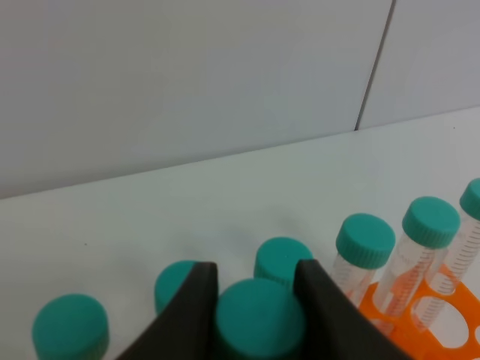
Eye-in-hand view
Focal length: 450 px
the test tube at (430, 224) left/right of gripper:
Right.
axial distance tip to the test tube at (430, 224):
2 in.
